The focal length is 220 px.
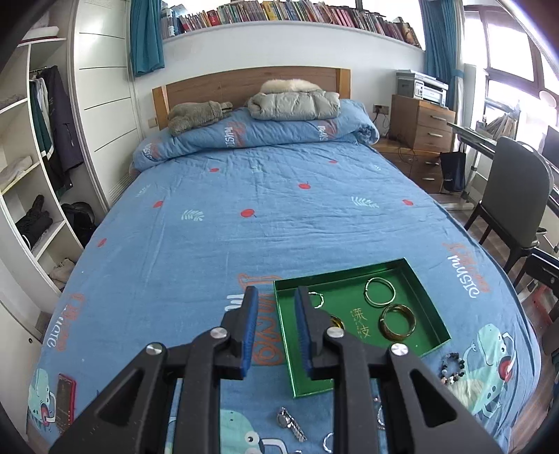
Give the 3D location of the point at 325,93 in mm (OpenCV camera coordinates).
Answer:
(309, -894, 1110)

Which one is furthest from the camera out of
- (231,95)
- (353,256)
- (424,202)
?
(231,95)

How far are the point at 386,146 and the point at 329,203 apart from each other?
1147 millimetres

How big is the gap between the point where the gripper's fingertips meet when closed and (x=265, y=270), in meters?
0.336

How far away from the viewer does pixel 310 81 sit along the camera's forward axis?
1.321 metres

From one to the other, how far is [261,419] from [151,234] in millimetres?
585

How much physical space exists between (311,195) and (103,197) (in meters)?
1.300

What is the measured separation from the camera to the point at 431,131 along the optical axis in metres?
1.272

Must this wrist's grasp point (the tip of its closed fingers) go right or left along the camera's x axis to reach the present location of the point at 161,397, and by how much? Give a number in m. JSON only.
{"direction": "left", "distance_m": 0.040}

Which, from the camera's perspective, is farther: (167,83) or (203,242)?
(167,83)

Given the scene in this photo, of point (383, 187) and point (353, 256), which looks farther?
point (383, 187)

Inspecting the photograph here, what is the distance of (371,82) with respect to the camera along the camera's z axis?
1359mm

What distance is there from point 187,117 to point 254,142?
0.441 meters

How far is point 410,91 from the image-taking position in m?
1.201

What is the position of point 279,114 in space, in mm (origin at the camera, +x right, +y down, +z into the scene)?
(15, -680, 1072)

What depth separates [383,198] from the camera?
0.696m

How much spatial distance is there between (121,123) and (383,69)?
2193 millimetres

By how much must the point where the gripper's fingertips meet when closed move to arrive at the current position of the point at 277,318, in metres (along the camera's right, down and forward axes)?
(0.001, 0.117, 0.242)

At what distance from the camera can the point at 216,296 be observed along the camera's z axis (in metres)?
0.415

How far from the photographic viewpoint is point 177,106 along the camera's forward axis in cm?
111.3

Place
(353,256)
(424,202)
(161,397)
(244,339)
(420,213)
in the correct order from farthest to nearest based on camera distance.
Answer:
(424,202) > (420,213) > (353,256) > (244,339) > (161,397)

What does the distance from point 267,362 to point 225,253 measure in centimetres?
28.2

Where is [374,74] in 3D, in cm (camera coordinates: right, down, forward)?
(83.2, -137.4, 130.8)

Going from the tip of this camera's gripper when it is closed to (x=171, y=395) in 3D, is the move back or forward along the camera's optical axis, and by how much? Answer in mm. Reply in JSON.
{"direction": "back", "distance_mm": 72}

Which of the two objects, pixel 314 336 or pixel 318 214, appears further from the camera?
pixel 318 214

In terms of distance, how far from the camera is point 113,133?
106.8 centimetres

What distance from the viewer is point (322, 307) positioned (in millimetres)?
382
